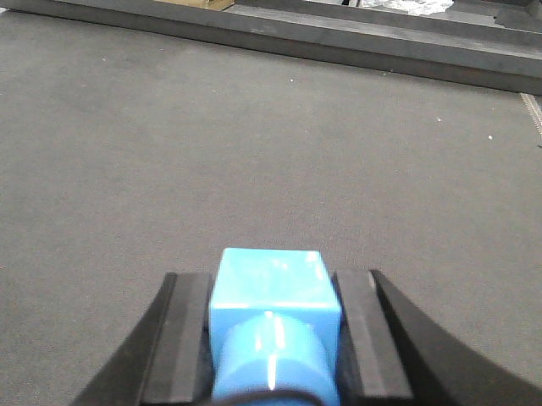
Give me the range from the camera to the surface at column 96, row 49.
around 95.0 centimeters
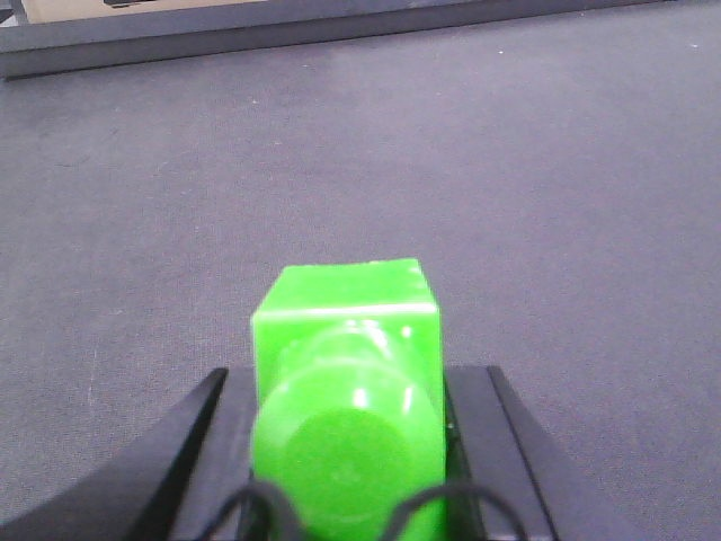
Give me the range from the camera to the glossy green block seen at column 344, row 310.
around 10.2 centimeters
